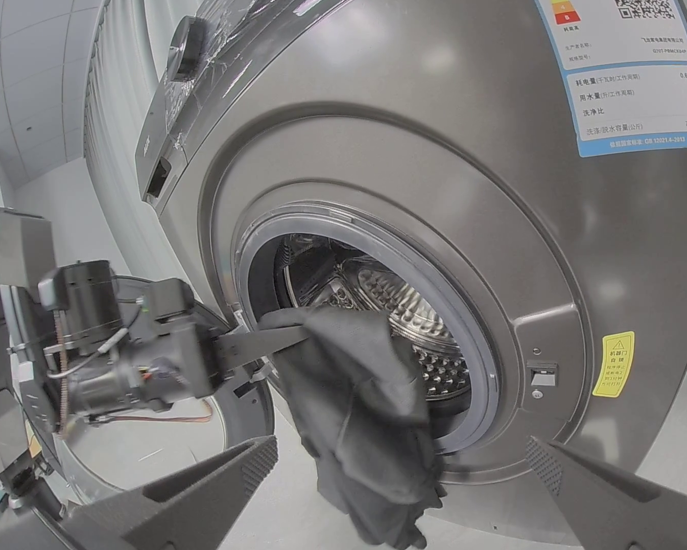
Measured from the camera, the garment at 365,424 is 21.6cm away.
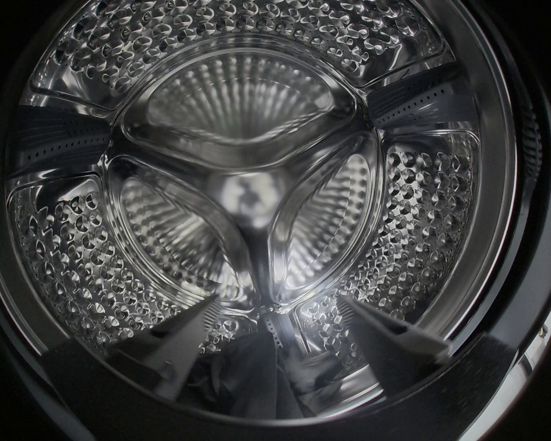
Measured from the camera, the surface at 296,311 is 28.8cm away.
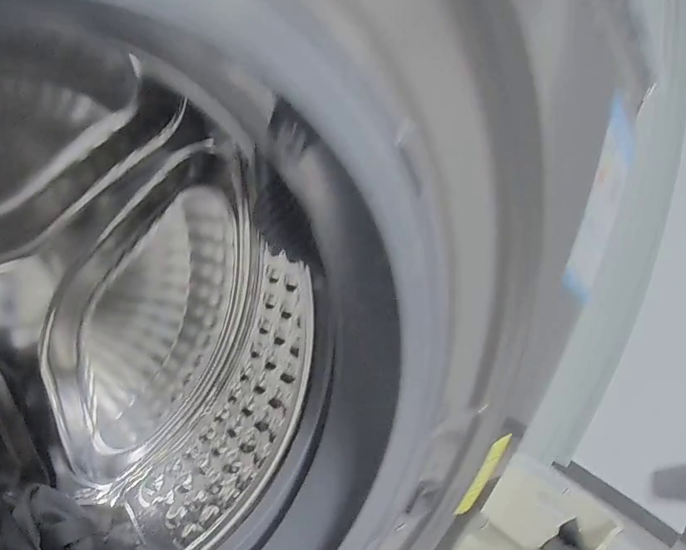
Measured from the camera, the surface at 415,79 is 14.7cm away.
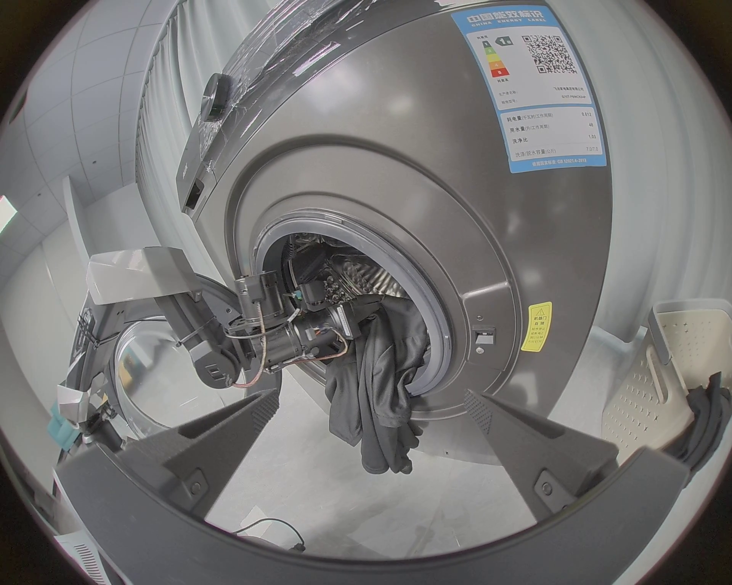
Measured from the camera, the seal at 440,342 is 19.8cm away.
